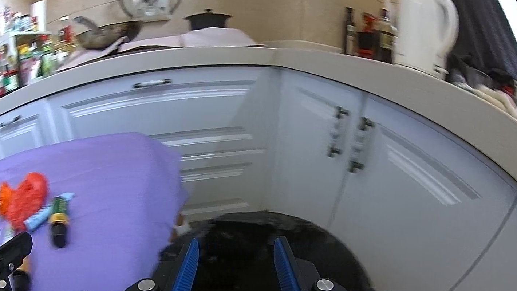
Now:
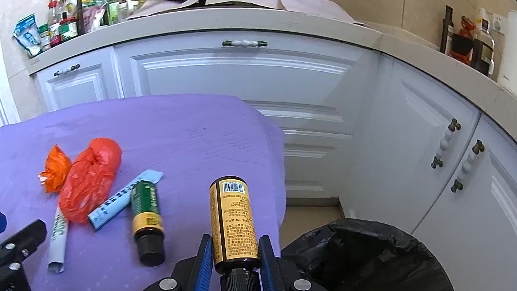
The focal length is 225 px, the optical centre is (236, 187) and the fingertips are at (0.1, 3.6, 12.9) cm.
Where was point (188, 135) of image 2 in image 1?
[96, 166]
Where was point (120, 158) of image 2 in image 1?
[47, 187]
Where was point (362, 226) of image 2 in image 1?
[244, 216]
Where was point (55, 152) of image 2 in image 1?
[3, 186]
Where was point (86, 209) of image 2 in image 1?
[24, 219]
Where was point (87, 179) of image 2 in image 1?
[25, 199]
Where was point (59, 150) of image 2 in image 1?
[6, 185]
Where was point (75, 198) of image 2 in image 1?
[18, 213]
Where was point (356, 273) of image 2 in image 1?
[252, 261]
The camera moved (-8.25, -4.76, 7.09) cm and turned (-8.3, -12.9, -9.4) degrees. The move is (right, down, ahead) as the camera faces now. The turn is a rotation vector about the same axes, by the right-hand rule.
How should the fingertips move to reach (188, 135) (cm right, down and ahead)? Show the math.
Same point in image 1: (96, 166)
Lens distortion: too large to triangulate
Depth by eye ~ 27.2 cm
Right of the camera ~ -6.1 cm
Down from the camera ~ -6.5 cm
From the fingertips = (right, down, depth) - fingertips = (-6.1, -6.5, 27.2) - (0.1, 3.6, 12.9) = (-6.2, -10.1, 14.3) cm
If I closed now, would that point be between the fingertips? no
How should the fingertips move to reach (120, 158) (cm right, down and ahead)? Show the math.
Same point in image 1: (47, 187)
Lens distortion: too large to triangulate
Depth by eye ~ 21.1 cm
Right of the camera ~ -12.1 cm
Down from the camera ~ -3.0 cm
From the fingertips = (right, down, depth) - fingertips = (-12.1, -3.0, 21.1) - (0.1, 3.6, 12.9) = (-12.2, -6.6, 8.2) cm
If I closed now, would that point be between the fingertips? no
